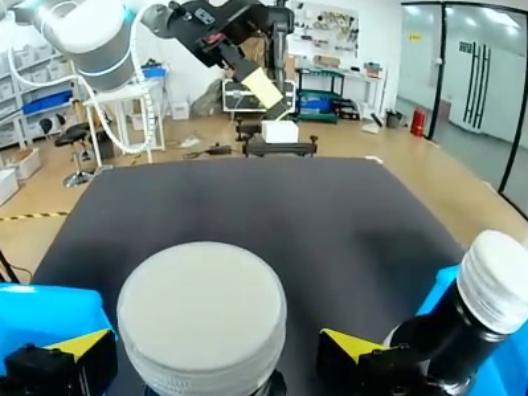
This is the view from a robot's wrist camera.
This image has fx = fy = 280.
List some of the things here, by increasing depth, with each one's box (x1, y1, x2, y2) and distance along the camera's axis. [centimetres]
- black stool: [54, 124, 94, 188]; 205.5 cm
- white box: [262, 121, 299, 144]; 226.9 cm
- white storage bin: [12, 148, 41, 180]; 233.6 cm
- blue plastic bin: [22, 90, 71, 115]; 308.1 cm
- red fire extinguisher: [410, 109, 426, 136]; 315.2 cm
- white box: [171, 102, 189, 121]; 353.8 cm

